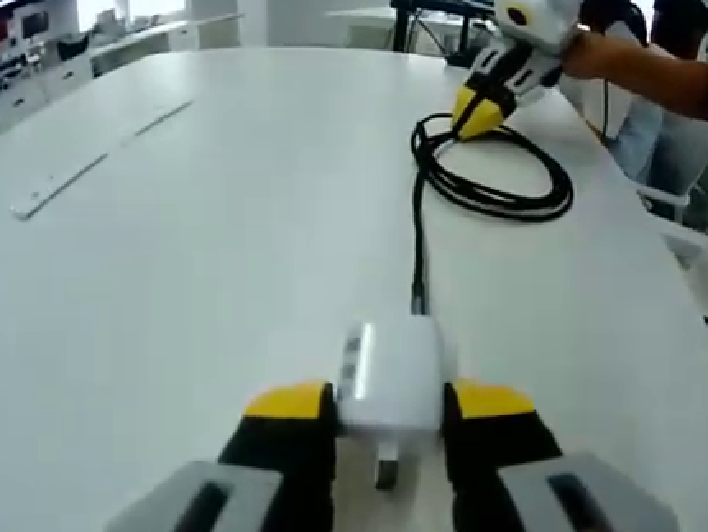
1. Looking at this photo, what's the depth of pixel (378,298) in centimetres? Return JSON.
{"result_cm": 18.3}
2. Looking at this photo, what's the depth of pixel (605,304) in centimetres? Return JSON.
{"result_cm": 17.1}
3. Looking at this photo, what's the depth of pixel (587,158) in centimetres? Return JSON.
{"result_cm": 31.7}
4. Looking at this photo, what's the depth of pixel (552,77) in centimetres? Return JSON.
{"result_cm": 26.1}
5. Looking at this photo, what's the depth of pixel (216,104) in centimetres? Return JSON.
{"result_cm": 40.2}
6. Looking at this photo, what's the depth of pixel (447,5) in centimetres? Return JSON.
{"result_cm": 66.0}
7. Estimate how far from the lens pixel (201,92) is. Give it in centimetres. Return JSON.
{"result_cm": 44.1}
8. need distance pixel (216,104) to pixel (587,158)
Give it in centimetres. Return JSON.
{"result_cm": 47.5}
